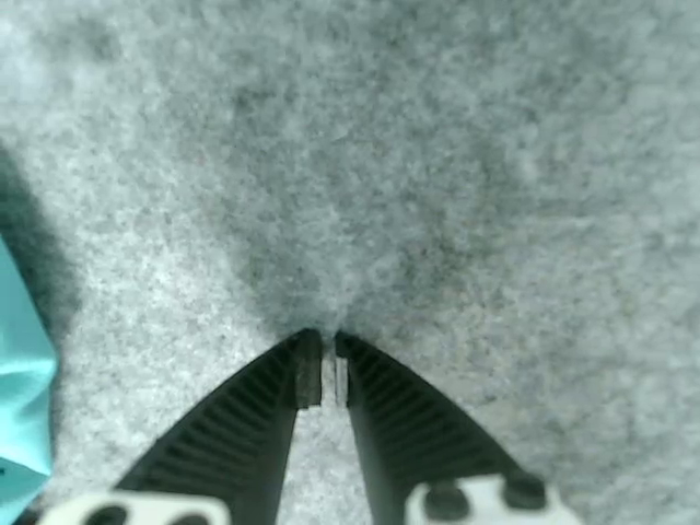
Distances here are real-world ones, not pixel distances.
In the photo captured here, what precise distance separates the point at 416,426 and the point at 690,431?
10.6cm

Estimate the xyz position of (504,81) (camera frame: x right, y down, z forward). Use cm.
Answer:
(4.0, -4.2, 11.9)

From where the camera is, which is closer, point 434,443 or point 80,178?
point 434,443

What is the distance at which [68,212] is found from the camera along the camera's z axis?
0.13 metres

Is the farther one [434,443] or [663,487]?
[663,487]

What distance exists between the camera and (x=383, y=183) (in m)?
0.13

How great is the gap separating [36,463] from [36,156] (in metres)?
0.09

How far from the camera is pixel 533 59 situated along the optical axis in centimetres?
11.7

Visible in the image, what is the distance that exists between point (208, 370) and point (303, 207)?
0.06m

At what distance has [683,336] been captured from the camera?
0.14 m

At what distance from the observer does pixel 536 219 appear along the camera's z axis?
0.13 meters

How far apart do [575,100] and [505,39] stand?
2.3 centimetres

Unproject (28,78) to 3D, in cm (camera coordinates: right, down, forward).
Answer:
(-7.4, -4.3, 12.0)

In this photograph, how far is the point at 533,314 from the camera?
0.14 metres

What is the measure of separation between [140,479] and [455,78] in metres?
0.11

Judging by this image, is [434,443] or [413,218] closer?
[434,443]

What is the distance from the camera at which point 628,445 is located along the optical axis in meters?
0.15

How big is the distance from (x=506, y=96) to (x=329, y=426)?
3.92 inches

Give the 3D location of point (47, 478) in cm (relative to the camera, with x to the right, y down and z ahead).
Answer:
(-8.9, 6.7, 15.2)

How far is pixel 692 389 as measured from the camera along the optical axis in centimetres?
14.5

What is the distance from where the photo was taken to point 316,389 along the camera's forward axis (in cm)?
12.4
